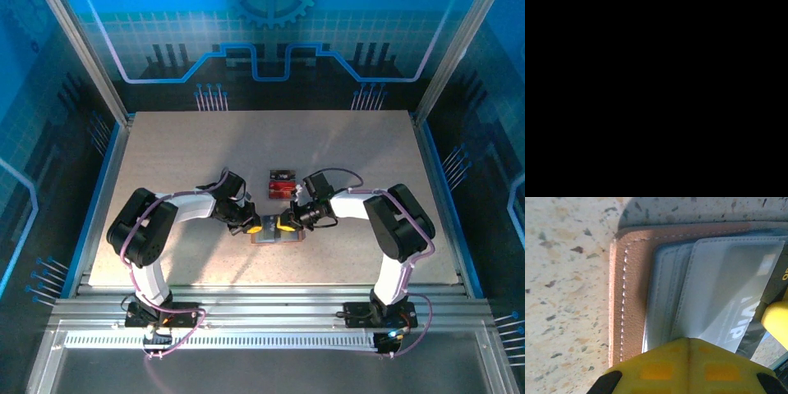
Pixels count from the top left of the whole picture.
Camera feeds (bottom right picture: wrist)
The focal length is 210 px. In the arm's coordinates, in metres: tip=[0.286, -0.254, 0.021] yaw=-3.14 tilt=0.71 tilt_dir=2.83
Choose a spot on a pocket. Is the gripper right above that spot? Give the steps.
Pocket: pixel (786, 269)
Where the gripper would land: (672, 331)
Error right in the picture ≈ 0.065 m
Error up in the picture ≈ 0.015 m
Picture right, in the arm's axes = (cos(yaw), sin(yaw)) = (cos(-3.14), sin(-3.14)) = (-1.000, -0.002)
Picture up, in the arm's axes = (-sin(yaw), cos(yaw)) = (0.002, -1.000)
Move = error right * picture right + error up * picture up = 0.065 * (-1.000, -0.002) + 0.015 * (0.002, -1.000) = (-0.065, -0.015) m
Goal = tip + move = (0.286, -0.254) + (-0.065, -0.015) = (0.221, -0.269) m
Length of the move = sqrt((-0.065)^2 + (-0.015)^2) = 0.067 m
Lined up (within 0.02 m)? 0.067 >= 0.02, so no
